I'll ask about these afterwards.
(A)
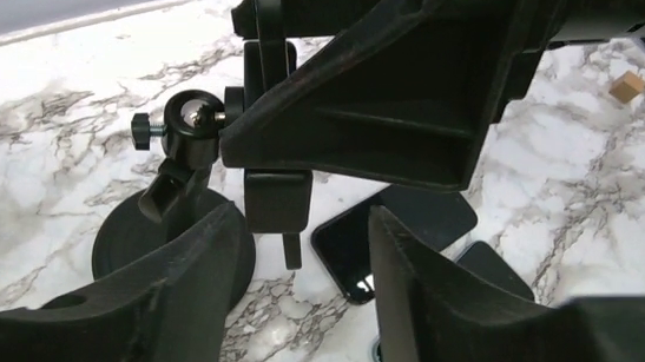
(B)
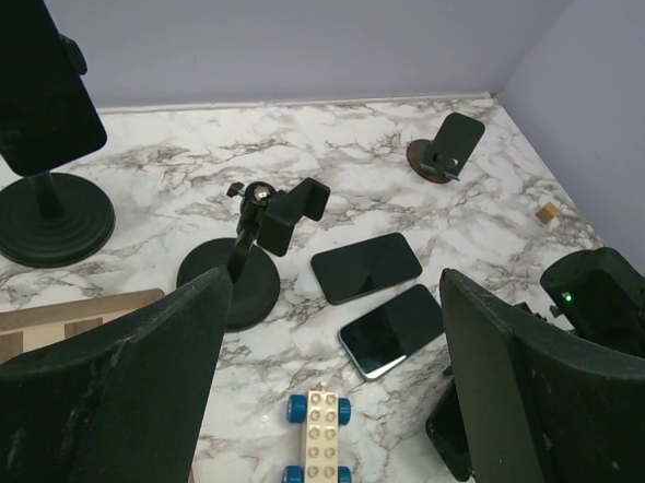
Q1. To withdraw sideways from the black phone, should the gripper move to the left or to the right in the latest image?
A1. right

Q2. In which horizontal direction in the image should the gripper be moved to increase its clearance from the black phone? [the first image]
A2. left

